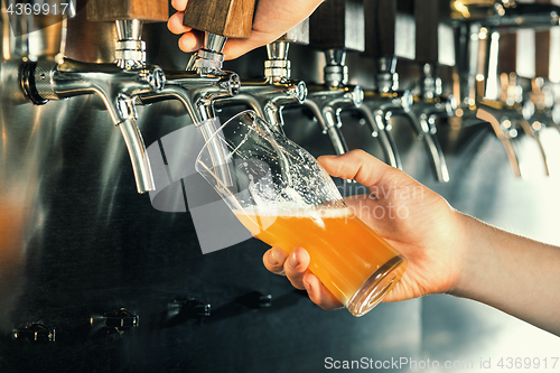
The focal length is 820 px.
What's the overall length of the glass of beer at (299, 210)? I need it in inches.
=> About 5.9 inches
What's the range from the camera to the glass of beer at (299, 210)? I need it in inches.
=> About 20.5 inches
